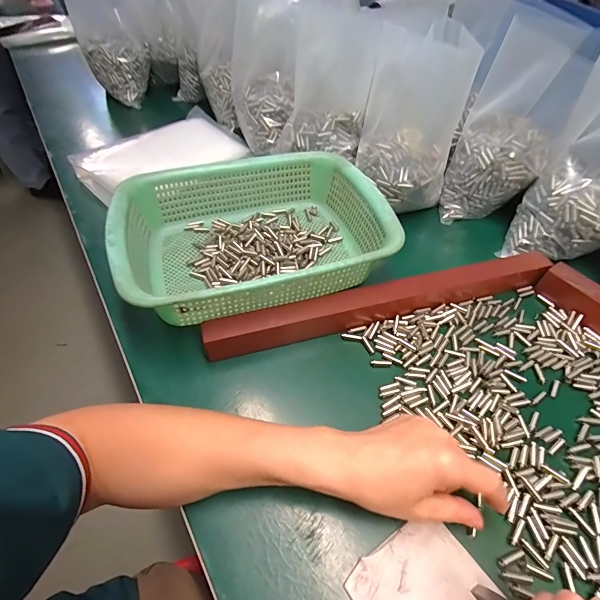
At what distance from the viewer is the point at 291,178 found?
0.49 m

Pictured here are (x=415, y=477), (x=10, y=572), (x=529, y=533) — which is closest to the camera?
(x=10, y=572)

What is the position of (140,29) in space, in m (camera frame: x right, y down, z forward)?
(-0.295, -0.502, 0.646)

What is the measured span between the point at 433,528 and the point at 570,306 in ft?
0.96

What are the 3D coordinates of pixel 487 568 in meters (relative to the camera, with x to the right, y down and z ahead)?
(0.136, 0.195, 0.253)

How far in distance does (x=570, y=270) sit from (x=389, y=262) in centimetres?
22.6

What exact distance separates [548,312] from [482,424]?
176mm

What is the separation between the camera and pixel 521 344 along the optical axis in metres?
0.37

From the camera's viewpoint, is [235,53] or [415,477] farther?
[235,53]

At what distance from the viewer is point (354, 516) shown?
27.2 centimetres

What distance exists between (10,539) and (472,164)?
56.0cm

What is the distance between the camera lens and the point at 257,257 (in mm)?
426

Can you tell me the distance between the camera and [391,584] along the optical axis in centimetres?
24.3

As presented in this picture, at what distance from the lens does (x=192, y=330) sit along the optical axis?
0.36m

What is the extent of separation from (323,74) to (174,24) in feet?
1.27

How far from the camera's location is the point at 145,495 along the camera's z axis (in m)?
0.24

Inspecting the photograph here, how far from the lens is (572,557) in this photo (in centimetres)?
25.3

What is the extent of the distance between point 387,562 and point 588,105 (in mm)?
494

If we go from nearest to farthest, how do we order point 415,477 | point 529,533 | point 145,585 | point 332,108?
1. point 415,477
2. point 529,533
3. point 145,585
4. point 332,108

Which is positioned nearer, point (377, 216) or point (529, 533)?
point (529, 533)

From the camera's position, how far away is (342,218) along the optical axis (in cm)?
47.3

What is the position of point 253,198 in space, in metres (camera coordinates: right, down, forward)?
(-0.065, -0.141, 0.483)

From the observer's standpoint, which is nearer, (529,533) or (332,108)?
(529,533)
